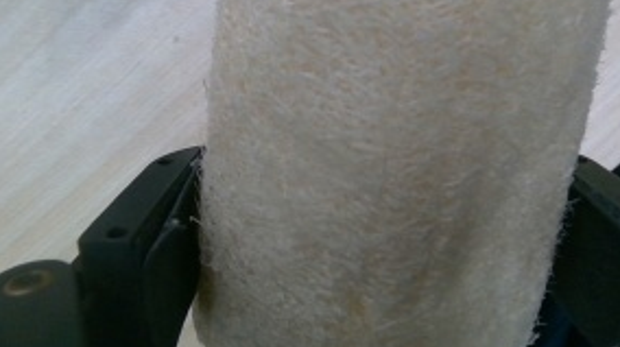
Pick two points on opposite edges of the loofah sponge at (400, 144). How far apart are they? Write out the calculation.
True size: about 5.5 cm
Opposite edges: (210, 134), (576, 155)
Size in pixels = sqrt((576 - 210)^2 + (155 - 134)^2) = 367 px
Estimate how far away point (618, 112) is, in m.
0.20
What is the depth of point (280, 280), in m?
0.07
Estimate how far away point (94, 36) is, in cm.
16.6
